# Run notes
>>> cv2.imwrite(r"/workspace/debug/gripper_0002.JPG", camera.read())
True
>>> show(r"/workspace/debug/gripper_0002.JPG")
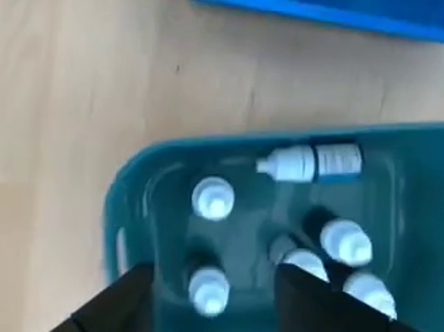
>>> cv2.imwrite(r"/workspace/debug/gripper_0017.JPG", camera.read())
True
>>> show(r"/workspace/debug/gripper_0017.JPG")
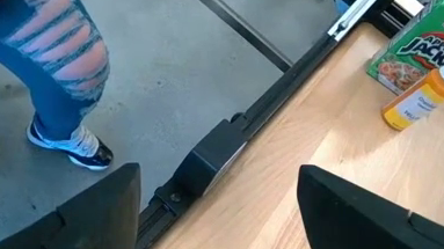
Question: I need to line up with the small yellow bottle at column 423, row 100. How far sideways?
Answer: Best guess: 246 mm right.

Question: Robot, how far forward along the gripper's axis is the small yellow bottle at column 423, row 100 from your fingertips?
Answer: 295 mm in the pointing direction.

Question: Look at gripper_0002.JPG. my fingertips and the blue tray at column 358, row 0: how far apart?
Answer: Looks like 166 mm.

